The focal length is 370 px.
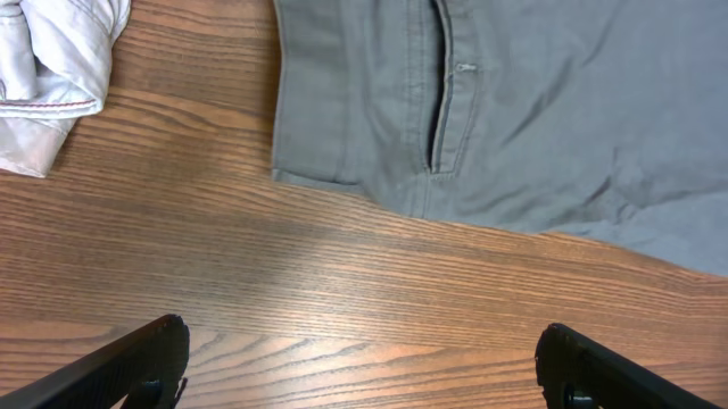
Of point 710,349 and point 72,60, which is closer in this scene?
point 72,60

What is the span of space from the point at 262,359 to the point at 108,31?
0.775 ft

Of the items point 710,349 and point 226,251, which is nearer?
point 226,251

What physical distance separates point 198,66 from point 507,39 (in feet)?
0.691

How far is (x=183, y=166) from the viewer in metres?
0.239

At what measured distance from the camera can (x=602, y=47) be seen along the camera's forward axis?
0.912ft

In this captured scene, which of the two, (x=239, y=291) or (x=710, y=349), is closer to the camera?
(x=239, y=291)

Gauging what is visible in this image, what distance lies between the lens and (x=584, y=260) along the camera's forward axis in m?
0.320

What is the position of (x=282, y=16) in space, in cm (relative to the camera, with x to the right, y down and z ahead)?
(-5.2, -11.9, 23.0)

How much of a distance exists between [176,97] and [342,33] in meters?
0.113

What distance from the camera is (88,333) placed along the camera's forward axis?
252 millimetres

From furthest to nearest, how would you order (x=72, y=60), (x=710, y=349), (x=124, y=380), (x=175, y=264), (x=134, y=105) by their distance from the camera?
(x=710, y=349), (x=175, y=264), (x=134, y=105), (x=72, y=60), (x=124, y=380)

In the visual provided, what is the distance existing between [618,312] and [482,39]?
0.280 meters

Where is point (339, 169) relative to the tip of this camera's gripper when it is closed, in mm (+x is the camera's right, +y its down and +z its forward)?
(-17, -59, 165)

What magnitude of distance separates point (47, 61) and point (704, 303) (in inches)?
21.62

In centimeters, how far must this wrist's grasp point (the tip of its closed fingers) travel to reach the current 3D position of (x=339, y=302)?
19.4

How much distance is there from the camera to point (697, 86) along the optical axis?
11.91 inches

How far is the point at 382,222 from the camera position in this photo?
0.276 meters

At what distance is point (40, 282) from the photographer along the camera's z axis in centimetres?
23.8

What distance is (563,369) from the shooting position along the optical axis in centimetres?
8.4

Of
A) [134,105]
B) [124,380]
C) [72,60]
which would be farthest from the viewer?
[134,105]

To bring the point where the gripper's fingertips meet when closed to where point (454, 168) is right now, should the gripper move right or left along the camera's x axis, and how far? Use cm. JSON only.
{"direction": "right", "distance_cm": 6.7}

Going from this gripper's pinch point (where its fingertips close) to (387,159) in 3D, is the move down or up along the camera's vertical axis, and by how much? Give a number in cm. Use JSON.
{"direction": "up", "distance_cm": 6.7}

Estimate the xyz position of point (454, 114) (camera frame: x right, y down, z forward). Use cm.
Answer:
(6.3, -6.5, 26.2)

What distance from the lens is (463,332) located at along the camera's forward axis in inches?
12.32

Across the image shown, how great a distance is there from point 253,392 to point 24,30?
266 millimetres

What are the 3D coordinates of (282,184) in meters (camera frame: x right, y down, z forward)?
(-0.057, -0.015, 0.255)
